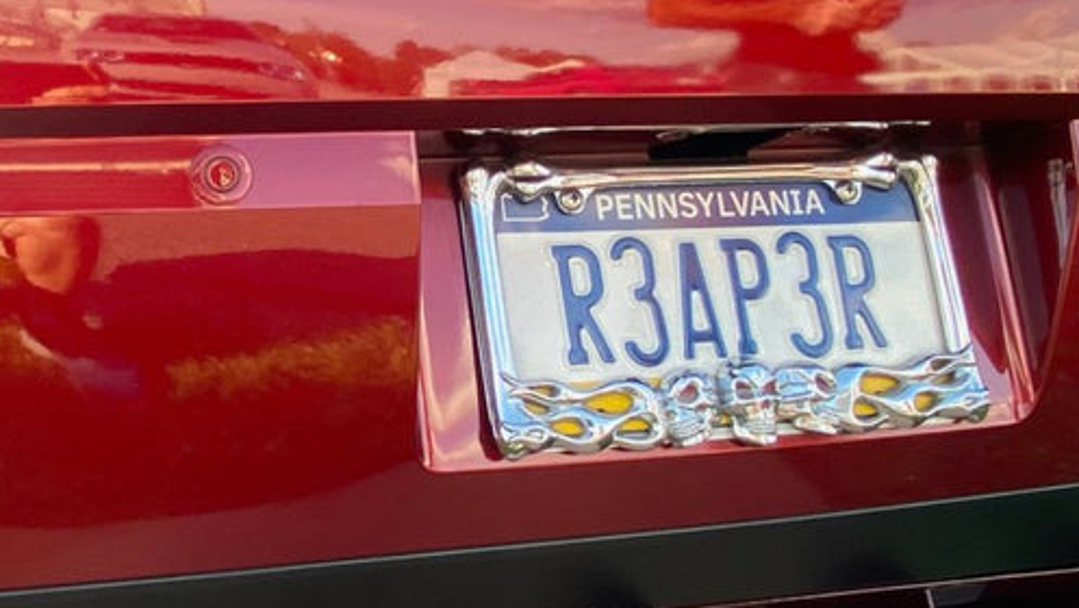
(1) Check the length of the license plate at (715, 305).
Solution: 0.34 m
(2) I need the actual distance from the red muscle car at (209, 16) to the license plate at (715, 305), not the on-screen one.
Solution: 0.43 m
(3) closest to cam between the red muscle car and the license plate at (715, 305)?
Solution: The red muscle car
